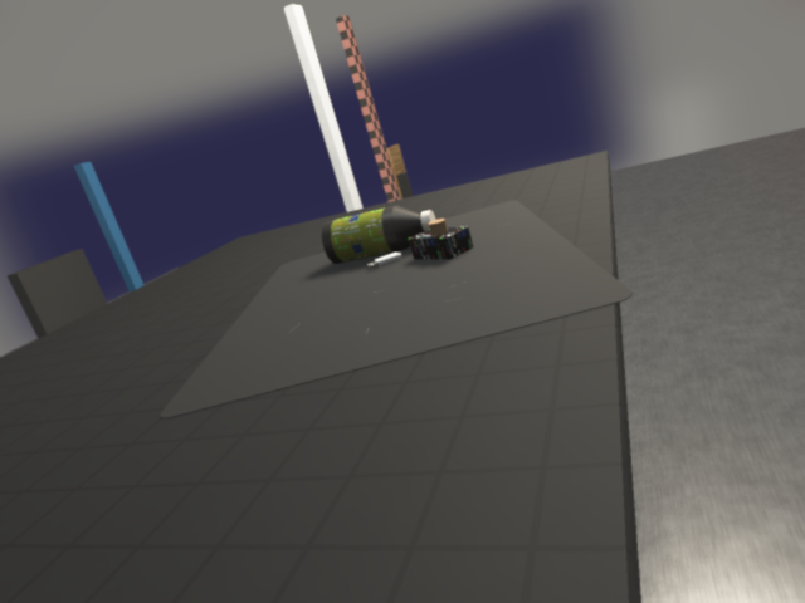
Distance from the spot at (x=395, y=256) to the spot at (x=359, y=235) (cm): 7.3 cm
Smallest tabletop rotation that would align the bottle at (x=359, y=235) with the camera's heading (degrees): 69 deg
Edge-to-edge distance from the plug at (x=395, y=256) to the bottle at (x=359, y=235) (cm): 2.3 cm
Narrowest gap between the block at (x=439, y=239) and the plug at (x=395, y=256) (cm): 2.4 cm
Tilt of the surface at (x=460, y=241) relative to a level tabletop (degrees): 90 deg
